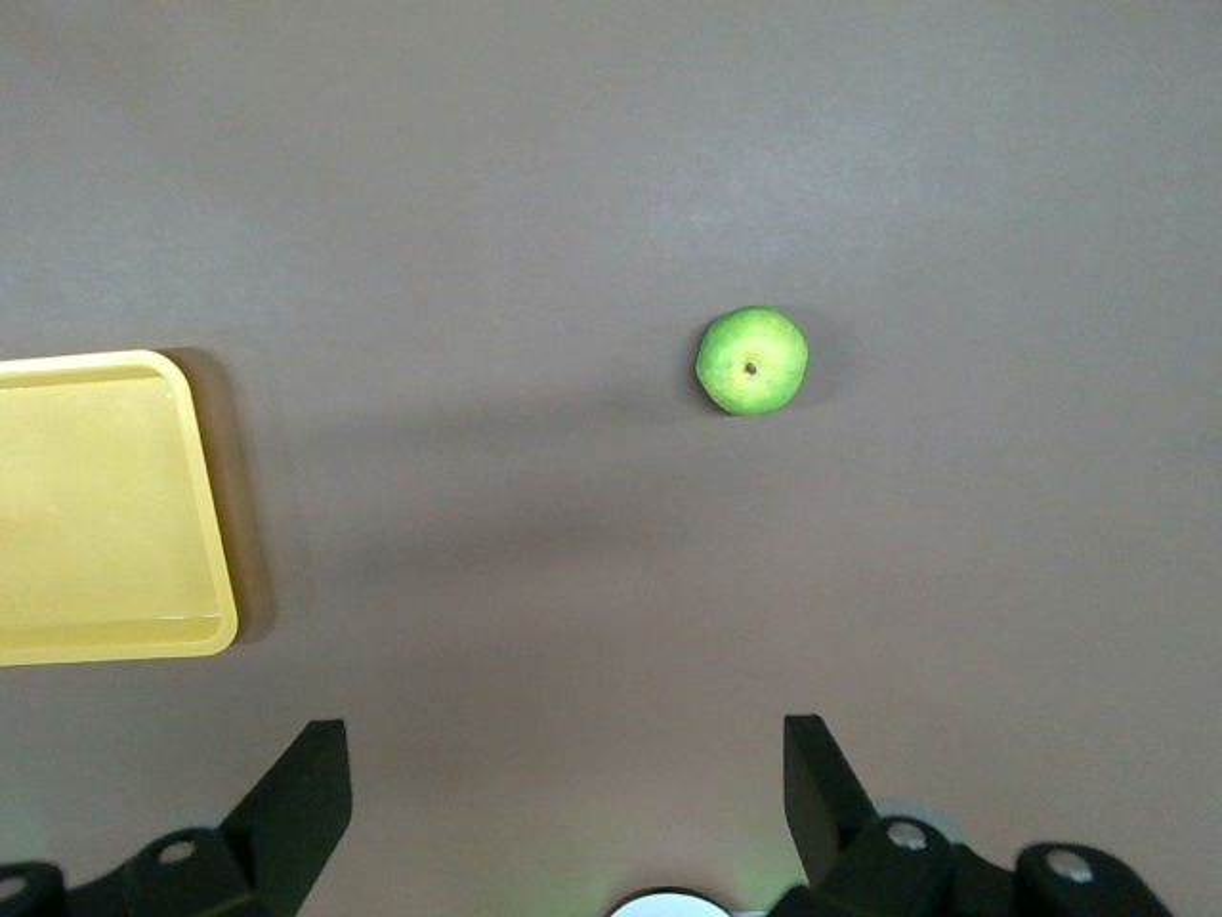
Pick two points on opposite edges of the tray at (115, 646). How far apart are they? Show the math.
True span ~ 26.5 cm
Opposite edges: (105, 353), (121, 659)
Apparent span = sqrt((121 - 105)**2 + (659 - 353)**2) = 306 px
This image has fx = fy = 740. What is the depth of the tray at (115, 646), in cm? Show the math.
Distance from the camera = focal length * true span / apparent span = 740 * 26.5 / 306 = 64.1 cm
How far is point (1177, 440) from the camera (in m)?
0.563
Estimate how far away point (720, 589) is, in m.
0.619
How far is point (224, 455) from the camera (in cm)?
62.4
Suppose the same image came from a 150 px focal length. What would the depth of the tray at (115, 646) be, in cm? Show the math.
Distance from the camera = focal length * true span / apparent span = 150 * 26.5 / 306 = 13.0 cm
